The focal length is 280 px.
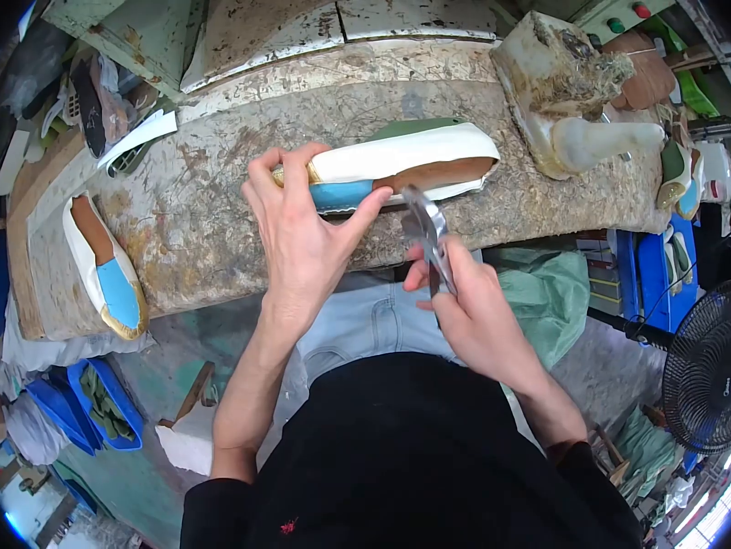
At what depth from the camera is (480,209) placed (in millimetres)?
314

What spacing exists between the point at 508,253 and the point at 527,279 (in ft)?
0.33

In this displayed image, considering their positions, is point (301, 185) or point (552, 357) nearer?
point (301, 185)

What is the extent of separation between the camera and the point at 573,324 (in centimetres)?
76.0

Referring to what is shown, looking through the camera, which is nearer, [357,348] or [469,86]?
[469,86]

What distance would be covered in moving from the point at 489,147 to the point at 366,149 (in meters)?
0.13

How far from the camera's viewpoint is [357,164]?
225 millimetres

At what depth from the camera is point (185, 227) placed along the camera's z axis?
30.1 centimetres

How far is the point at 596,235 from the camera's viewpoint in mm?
895

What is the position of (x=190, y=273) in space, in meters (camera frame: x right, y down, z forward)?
(-0.223, -0.001, 0.311)

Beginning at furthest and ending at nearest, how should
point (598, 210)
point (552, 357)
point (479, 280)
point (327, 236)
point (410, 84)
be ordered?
point (552, 357) → point (598, 210) → point (410, 84) → point (327, 236) → point (479, 280)

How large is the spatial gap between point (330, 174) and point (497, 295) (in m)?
0.17

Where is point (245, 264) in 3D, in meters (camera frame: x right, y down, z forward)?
(-0.142, -0.012, 0.312)

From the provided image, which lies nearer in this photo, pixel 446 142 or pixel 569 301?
pixel 446 142

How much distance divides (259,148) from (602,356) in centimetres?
189.0

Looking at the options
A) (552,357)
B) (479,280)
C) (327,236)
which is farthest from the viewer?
(552,357)

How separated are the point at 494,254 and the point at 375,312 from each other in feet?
1.71

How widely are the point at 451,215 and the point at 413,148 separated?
113 millimetres

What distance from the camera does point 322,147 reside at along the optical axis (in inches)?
9.09

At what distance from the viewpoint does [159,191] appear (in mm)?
289

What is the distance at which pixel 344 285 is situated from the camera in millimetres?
515

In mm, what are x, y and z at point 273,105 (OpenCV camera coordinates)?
(-112, -204, 284)

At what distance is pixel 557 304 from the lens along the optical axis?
740 millimetres
